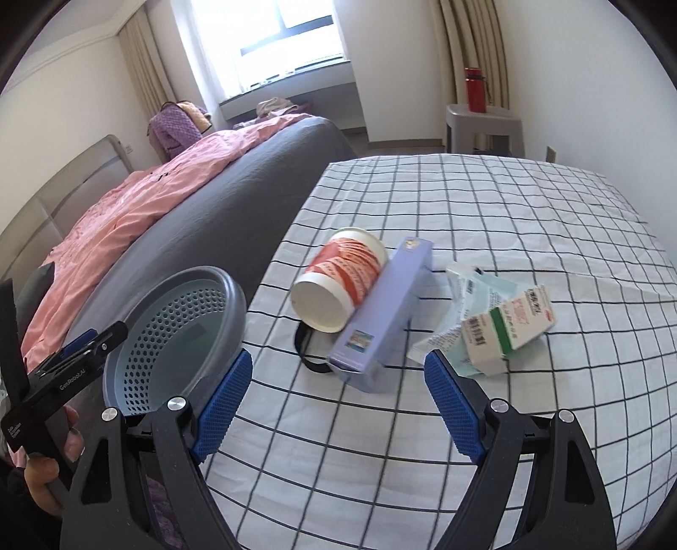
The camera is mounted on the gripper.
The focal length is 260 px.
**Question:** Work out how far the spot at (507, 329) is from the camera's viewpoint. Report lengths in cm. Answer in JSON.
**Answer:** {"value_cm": 15.6}

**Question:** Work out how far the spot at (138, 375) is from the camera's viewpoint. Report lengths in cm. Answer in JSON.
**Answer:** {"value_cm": 31.4}

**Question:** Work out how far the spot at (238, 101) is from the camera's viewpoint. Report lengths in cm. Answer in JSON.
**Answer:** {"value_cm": 192.2}

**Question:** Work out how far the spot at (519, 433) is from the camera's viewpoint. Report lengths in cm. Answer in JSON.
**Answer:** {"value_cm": 5.2}

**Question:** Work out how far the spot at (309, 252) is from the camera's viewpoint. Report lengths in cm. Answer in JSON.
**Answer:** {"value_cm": 34.2}

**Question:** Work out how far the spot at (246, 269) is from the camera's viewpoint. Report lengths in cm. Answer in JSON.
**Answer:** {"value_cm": 62.0}

